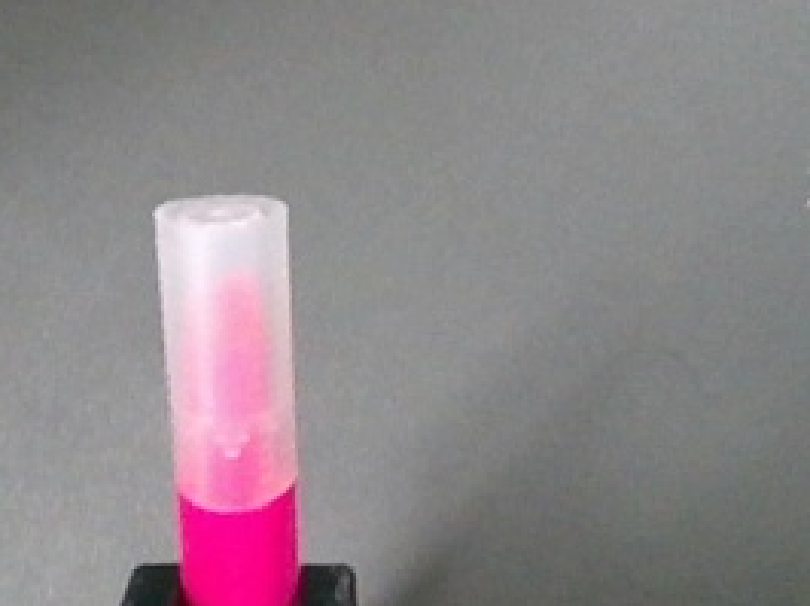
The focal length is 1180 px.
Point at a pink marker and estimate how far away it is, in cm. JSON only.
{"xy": [220, 245], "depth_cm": 13.0}
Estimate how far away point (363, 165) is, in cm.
32.3
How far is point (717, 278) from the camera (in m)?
0.31
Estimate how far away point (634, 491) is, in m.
0.30
